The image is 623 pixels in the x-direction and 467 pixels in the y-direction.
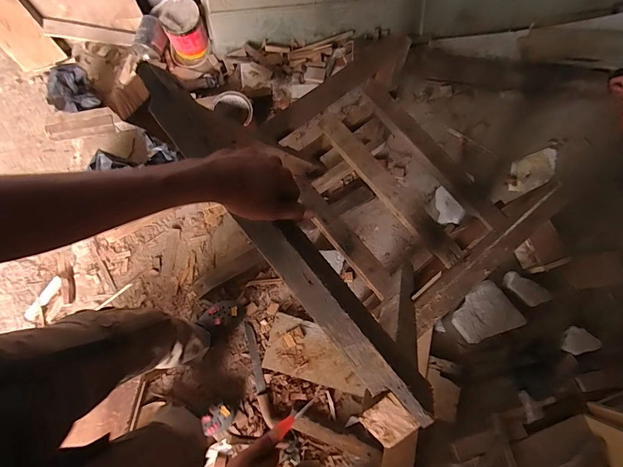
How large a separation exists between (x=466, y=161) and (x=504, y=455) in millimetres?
1020

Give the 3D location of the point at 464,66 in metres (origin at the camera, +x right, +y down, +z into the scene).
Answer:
(0.641, -0.704, 1.475)

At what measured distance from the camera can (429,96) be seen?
4.697ft

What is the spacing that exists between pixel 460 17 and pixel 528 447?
1648 millimetres

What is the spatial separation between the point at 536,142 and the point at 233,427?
5.063 ft

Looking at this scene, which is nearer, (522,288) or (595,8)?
(522,288)

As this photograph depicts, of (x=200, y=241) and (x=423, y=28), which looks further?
(x=423, y=28)

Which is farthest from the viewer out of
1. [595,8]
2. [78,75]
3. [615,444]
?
[595,8]

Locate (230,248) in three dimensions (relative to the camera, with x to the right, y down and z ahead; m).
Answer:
(-0.299, 0.056, 1.303)

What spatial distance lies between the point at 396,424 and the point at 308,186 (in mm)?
680

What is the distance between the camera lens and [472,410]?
3.885ft

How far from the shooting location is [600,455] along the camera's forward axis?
106.1 cm

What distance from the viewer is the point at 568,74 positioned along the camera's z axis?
147.4cm

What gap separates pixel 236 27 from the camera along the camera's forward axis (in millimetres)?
1403

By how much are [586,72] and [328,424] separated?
68.12 inches

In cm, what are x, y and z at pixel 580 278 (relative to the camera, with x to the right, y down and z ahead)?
(100.7, 17.1, 131.4)

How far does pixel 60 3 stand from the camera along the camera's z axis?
1.314 meters

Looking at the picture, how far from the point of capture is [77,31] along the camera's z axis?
139.6cm

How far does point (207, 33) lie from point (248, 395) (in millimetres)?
1387

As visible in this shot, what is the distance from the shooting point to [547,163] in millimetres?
1384

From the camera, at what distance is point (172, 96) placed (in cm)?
45.4

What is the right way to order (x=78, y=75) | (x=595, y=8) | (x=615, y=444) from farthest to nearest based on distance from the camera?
(x=595, y=8), (x=78, y=75), (x=615, y=444)
